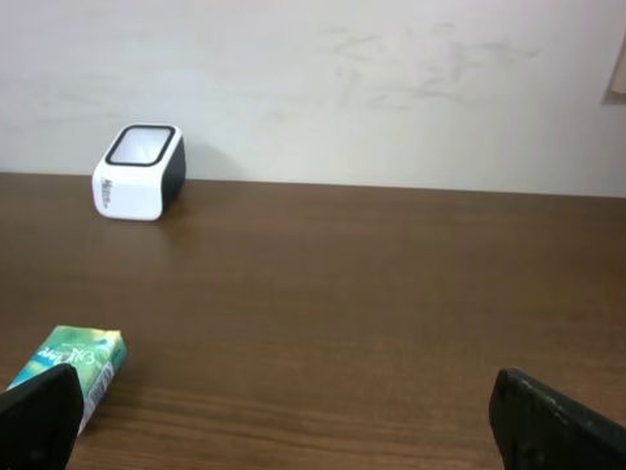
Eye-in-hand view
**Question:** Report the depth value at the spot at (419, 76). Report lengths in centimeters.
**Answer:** 54.5 centimeters

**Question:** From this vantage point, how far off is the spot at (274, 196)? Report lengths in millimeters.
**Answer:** 590 millimeters

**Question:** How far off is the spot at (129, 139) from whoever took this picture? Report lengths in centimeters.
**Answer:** 54.2 centimeters

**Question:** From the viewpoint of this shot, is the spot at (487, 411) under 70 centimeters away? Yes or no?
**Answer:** Yes

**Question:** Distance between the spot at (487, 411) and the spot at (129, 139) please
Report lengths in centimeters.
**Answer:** 50.1 centimeters

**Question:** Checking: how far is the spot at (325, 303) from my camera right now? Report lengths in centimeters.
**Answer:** 38.9 centimeters

